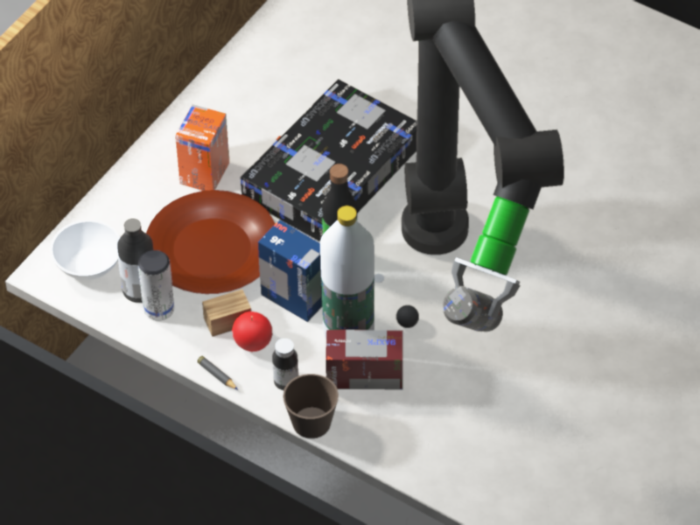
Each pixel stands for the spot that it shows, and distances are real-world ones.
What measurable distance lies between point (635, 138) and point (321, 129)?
57.0 cm

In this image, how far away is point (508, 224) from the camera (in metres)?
4.068

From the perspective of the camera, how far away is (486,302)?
4077 mm

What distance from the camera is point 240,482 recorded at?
3.764 meters

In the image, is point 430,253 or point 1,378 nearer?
point 1,378

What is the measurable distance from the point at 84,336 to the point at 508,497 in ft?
4.432

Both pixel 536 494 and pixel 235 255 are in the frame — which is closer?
pixel 536 494

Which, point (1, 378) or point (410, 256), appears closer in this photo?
point (1, 378)

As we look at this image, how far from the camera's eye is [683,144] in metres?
4.691

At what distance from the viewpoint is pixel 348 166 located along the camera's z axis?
180.64 inches

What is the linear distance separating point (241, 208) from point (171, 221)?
126mm

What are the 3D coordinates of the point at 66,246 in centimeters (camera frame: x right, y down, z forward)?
(-49.3, -2.8, 453.6)

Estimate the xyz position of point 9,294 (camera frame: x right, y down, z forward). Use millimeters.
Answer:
(-645, 60, 4923)

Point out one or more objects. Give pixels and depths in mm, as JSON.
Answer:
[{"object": "bottle", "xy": [347, 275], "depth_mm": 4247}, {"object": "bowl", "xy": [85, 249], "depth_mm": 4546}]

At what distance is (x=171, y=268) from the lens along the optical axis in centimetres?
451.1

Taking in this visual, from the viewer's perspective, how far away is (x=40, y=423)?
4.009m

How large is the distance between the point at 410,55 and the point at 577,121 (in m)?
0.343

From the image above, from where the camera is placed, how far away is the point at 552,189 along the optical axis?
182.20 inches
